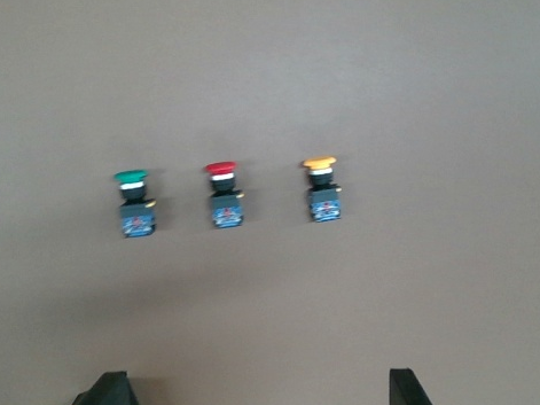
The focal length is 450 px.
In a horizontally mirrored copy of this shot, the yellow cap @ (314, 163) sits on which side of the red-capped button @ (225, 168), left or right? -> Left.
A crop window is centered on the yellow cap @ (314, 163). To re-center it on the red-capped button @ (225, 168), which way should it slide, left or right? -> Left.
